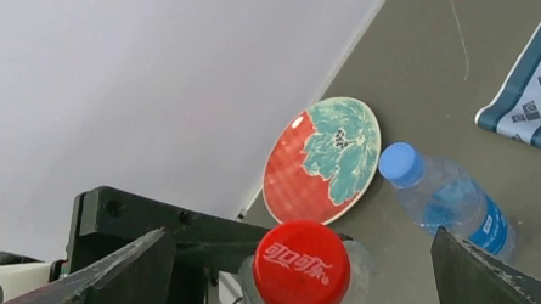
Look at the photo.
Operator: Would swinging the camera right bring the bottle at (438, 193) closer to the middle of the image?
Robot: yes
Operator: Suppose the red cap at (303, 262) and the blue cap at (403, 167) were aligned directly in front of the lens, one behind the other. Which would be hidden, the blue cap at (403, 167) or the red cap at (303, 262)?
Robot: the blue cap
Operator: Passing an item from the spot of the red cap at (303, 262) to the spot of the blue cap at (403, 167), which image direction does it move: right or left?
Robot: right
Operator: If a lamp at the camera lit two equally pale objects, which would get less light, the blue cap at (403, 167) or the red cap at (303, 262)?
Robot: the blue cap
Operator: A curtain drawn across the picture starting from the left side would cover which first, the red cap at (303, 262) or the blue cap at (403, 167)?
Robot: the red cap
